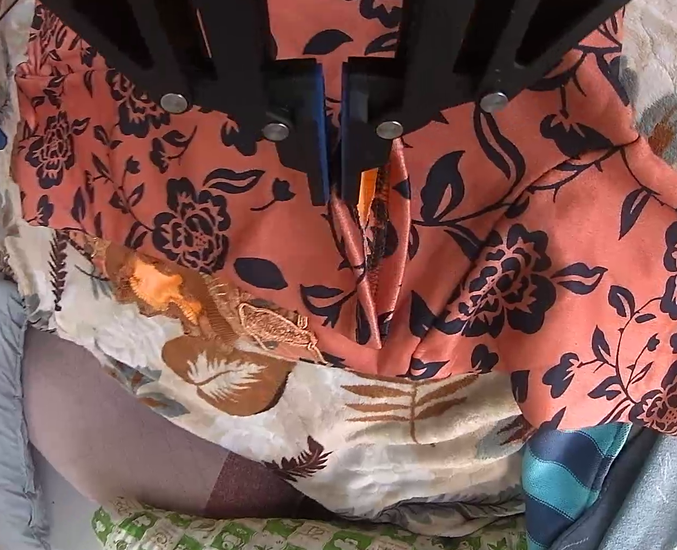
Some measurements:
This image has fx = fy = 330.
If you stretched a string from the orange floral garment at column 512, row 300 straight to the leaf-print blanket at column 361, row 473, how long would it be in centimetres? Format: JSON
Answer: {"result_cm": 23.3}
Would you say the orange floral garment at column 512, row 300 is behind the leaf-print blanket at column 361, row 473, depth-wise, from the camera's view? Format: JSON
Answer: {"result": false}
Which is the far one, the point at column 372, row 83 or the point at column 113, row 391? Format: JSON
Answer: {"result": "point at column 113, row 391"}
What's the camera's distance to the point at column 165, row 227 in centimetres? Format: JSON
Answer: {"result_cm": 20.6}
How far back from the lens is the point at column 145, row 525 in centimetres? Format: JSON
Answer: {"result_cm": 24.5}
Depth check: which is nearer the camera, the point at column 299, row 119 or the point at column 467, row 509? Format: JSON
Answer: {"result": "point at column 299, row 119"}
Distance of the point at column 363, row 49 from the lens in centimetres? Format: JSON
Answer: {"result_cm": 12.6}
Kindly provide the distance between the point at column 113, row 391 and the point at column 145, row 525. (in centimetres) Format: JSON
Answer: {"result_cm": 22.3}
